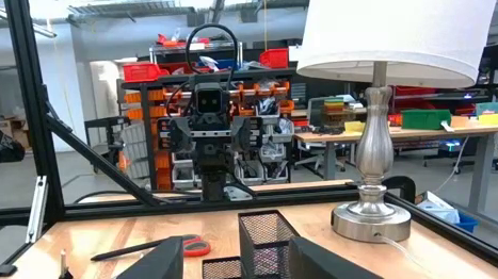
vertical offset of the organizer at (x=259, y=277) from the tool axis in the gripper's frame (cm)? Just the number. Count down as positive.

+16.4

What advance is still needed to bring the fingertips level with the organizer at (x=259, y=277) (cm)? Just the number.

22.3

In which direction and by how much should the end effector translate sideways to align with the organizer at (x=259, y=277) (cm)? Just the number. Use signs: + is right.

+5.2

